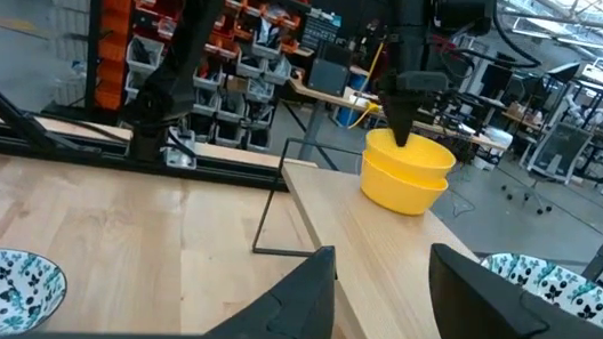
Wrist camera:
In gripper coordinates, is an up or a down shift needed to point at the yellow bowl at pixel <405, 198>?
down
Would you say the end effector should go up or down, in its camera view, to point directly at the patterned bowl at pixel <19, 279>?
down
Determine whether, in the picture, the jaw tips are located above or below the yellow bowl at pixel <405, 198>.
below
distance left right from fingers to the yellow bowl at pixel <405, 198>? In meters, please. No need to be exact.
right 0.06 meters
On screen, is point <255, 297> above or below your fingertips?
below
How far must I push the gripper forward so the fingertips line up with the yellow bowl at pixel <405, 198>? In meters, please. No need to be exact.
around 0.32 meters
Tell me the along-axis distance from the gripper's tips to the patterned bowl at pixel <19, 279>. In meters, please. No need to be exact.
around 0.18 meters
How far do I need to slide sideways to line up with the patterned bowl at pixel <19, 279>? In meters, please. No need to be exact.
left 0.31 meters
